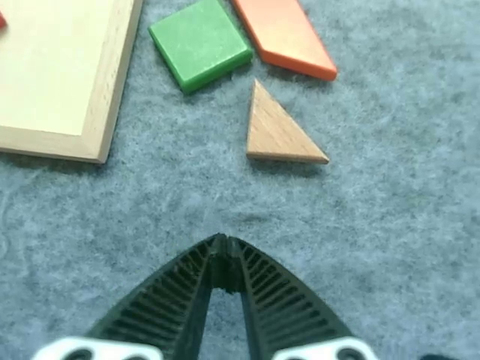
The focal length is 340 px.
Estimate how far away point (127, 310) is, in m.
0.086
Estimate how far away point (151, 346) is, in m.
0.076
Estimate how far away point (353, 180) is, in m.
0.149
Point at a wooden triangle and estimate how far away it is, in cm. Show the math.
Pixel: (275, 133)
Endpoints: (251, 157), (293, 119)
Span in pixels = √((293 − 251)² + (157 − 119)²) = 57 px
True span ≈ 2.5 cm
Depth = focal length × true span ÷ span in pixels = 340 × 2.5 ÷ 57 = 14.9 cm
